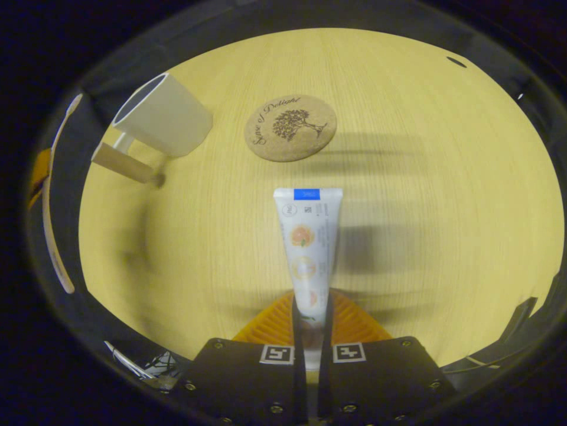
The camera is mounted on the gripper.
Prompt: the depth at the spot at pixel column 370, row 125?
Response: 15.2 cm

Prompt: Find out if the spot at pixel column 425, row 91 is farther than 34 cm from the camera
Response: no

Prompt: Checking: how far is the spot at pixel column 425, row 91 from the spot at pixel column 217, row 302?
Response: 37.0 cm

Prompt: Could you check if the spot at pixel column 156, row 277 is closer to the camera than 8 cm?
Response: no

